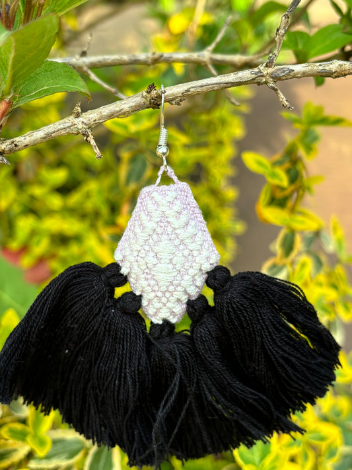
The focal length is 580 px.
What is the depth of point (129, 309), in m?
0.134
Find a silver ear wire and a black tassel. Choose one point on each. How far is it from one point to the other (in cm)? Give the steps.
Silver ear wire: pixel (162, 133), depth ≈ 13.2 cm
Black tassel: pixel (273, 338), depth ≈ 13.2 cm
Difference in the image plane ≈ 5.4 cm
Depth difference = 13.2 - 13.2 = 0.0 cm
Distance = √(difference in the image plane² + depth difference²) = √(5.4² + 0.0²) = 5.4 cm
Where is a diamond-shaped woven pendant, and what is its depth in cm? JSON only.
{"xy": [166, 250], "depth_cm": 13.1}
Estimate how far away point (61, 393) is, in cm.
13.8
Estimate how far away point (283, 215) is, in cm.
18.2
